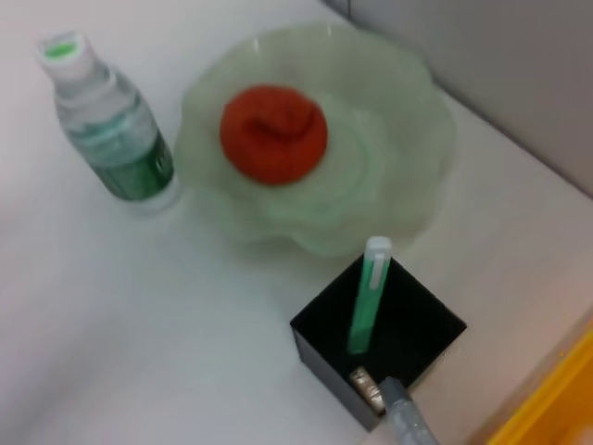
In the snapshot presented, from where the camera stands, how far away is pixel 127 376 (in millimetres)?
417

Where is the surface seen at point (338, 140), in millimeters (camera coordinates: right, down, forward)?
(32, -74, 499)

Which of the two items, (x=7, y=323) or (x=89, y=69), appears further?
(x=7, y=323)

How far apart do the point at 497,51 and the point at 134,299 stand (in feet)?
1.146

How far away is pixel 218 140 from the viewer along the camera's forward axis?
47.2 centimetres

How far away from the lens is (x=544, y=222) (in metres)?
0.460

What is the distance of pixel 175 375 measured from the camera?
16.38 inches

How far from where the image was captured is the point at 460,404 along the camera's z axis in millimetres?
401

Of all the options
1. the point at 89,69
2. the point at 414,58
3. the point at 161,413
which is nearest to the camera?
the point at 89,69

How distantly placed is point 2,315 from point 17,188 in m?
0.116

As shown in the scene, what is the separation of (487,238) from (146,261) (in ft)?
0.909

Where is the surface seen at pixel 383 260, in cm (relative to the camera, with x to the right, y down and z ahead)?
(4.6, 2.1, 32.0)

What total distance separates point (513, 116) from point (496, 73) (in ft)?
0.134

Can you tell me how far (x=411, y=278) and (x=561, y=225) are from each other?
20.3 centimetres

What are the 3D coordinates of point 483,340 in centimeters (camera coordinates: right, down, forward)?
(13.4, 8.7, 42.0)

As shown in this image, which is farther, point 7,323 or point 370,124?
point 370,124

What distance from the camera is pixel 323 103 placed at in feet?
1.689

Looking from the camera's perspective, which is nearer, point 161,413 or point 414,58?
point 161,413

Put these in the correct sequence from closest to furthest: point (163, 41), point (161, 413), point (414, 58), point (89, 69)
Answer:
point (89, 69)
point (161, 413)
point (414, 58)
point (163, 41)

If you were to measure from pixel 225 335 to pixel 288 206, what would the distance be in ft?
0.388

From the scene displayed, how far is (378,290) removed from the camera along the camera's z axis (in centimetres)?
34.6

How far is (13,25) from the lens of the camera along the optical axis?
0.586 m

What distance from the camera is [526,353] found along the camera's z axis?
16.34 inches
